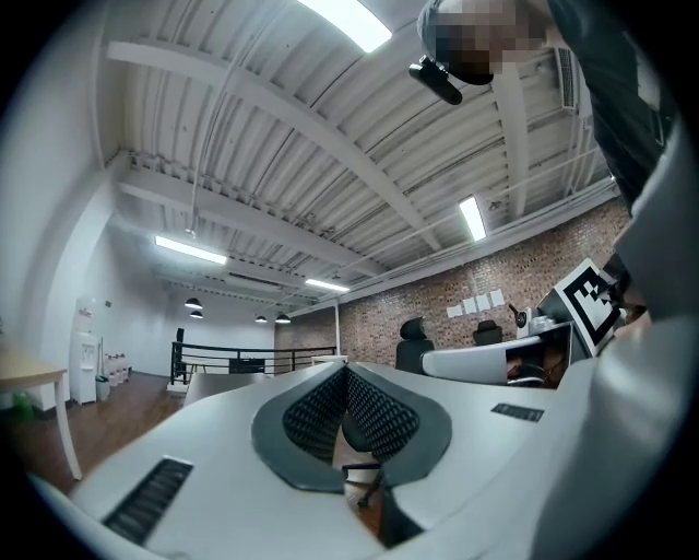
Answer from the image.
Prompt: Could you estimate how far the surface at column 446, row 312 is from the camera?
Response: The distance from the camera to the surface at column 446, row 312 is 3.23 m.

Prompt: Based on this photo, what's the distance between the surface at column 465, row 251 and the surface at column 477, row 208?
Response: Measured in 3D, the distance from the surface at column 465, row 251 to the surface at column 477, row 208 is 1.74 m.

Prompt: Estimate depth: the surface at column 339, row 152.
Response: The range from the camera to the surface at column 339, row 152 is 1.34 m.

